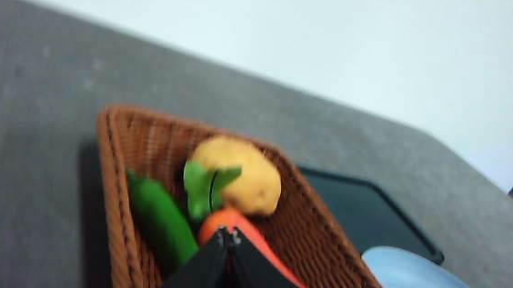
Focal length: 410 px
[request] To get rid of the long green vegetable at (x=160, y=221) with a single half-width crop, which side should I cut away, left or right?
[reply] Left.
[request] A horizontal scan of the image sees the long green vegetable at (x=160, y=221) before the yellow-brown potato at (x=244, y=176). At which edge, right or left, does the scan finish?
[reply] Right.
[request] Moving your eyes downward from the top of the picture, which do you hit first: the long green vegetable at (x=160, y=221) or the yellow-brown potato at (x=244, y=176)?
[reply] The yellow-brown potato.
[request] Going from the bottom of the image toward the top, which do you get to later: the yellow-brown potato at (x=244, y=176) or the long green vegetable at (x=160, y=221)?
[reply] The yellow-brown potato.
